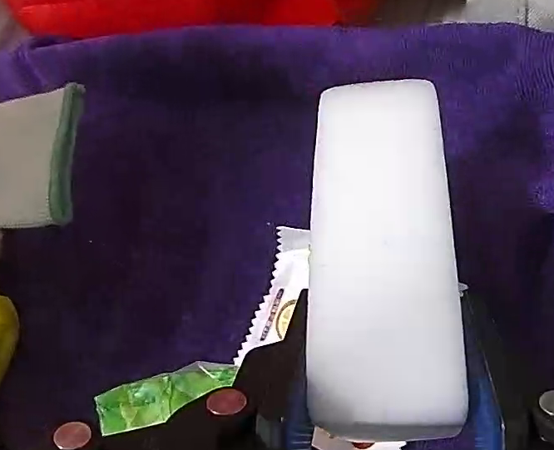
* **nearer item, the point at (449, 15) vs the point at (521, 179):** point at (521, 179)
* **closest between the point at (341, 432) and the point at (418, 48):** point at (341, 432)
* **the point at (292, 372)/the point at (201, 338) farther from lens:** point at (201, 338)
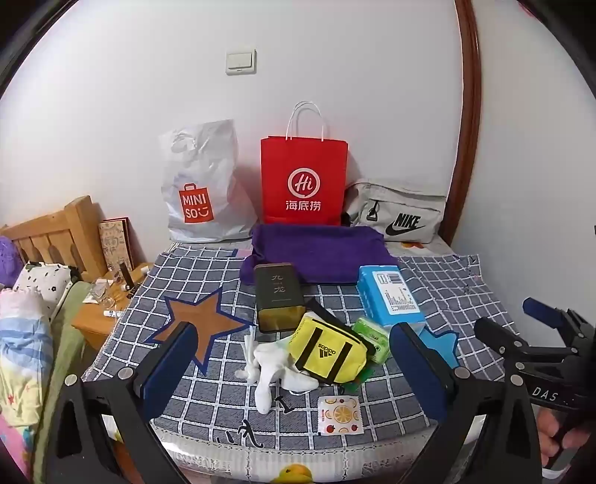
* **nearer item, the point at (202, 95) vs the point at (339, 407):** point at (339, 407)
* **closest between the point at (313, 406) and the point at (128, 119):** point at (313, 406)
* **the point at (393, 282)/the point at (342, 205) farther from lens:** point at (342, 205)
